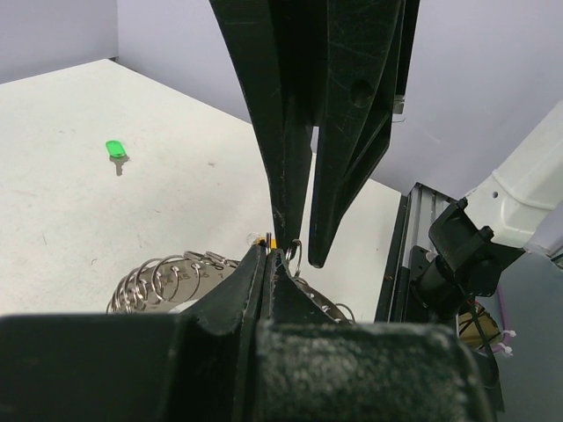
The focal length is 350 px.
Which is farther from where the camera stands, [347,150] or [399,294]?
[399,294]

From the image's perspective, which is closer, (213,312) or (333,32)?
(213,312)

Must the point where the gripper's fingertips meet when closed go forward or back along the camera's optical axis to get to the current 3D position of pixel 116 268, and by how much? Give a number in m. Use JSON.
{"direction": "forward", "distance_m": 0.231}

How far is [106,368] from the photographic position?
3.1 centimetres

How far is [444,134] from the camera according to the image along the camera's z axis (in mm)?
633

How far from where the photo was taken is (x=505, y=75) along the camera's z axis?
54.6 centimetres

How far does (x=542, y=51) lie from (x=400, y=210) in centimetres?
31.6

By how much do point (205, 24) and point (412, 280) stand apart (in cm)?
61.3

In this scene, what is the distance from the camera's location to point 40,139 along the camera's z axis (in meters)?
0.50

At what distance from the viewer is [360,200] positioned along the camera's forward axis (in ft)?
2.01

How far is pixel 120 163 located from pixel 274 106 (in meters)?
0.45

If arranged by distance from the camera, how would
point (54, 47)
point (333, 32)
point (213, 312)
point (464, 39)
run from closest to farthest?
point (213, 312)
point (333, 32)
point (464, 39)
point (54, 47)

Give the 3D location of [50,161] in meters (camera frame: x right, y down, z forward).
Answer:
(-0.317, -0.074, 0.474)

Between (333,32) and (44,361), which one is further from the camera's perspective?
(333,32)

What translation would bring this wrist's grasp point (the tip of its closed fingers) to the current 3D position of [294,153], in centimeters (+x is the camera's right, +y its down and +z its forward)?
(1.1, -4.4, 0.1)

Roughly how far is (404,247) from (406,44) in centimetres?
44.1

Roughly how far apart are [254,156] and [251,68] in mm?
501

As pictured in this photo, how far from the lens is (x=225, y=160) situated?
592 mm

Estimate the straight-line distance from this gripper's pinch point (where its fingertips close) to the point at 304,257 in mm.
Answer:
328

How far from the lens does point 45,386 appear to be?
3.0 cm

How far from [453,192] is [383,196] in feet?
0.51

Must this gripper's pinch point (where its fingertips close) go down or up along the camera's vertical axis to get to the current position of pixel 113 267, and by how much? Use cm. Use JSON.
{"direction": "down", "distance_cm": 4.1}

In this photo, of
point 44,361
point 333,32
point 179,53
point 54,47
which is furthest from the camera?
point 179,53

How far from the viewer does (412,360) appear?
0.102 feet

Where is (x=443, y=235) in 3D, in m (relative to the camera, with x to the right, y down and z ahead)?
(0.191, 0.024, 0.400)

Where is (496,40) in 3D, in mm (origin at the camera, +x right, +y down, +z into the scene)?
(334, -269, 526)

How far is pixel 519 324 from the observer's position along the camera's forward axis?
19.27 inches
